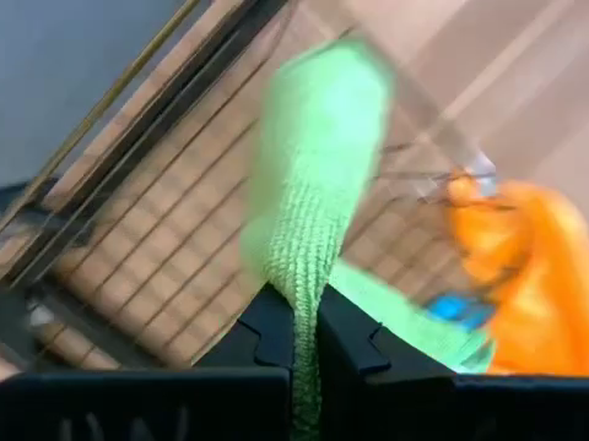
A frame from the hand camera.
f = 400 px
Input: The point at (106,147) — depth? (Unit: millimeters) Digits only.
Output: 287
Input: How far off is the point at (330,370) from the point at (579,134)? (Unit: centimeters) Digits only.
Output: 37.6
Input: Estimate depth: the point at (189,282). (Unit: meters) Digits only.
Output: 0.330
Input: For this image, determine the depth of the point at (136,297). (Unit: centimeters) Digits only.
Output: 32.5
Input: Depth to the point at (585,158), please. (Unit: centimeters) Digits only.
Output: 35.6
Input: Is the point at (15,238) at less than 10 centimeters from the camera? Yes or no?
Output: No.
